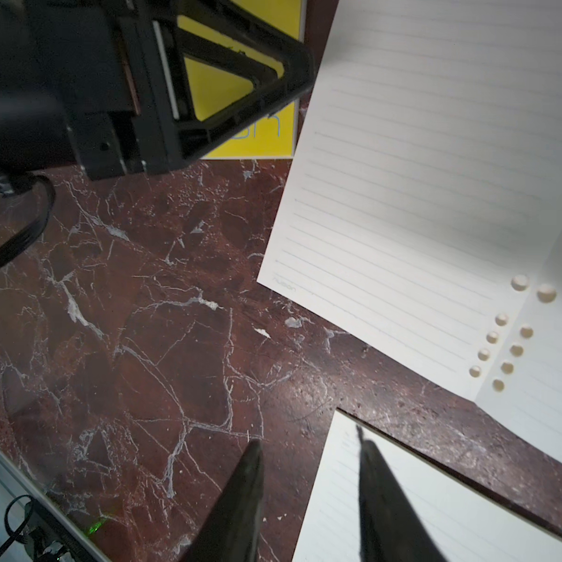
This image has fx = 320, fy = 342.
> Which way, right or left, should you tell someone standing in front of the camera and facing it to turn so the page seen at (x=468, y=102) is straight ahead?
Left
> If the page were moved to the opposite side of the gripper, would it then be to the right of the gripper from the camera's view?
No
